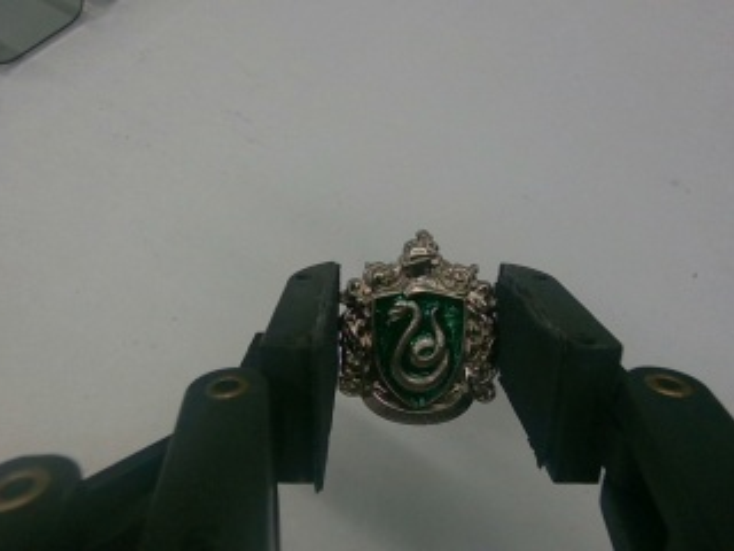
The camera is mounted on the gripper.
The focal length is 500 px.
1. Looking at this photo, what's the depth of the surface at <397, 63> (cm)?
Around 22.7 cm.
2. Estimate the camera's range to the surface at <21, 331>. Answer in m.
Roughly 0.163 m.
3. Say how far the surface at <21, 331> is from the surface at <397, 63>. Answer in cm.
Just about 18.3 cm.
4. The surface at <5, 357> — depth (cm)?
It's roughly 15.8 cm from the lens.
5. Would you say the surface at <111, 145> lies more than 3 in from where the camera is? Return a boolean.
true
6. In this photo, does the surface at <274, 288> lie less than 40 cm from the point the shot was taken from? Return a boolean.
true
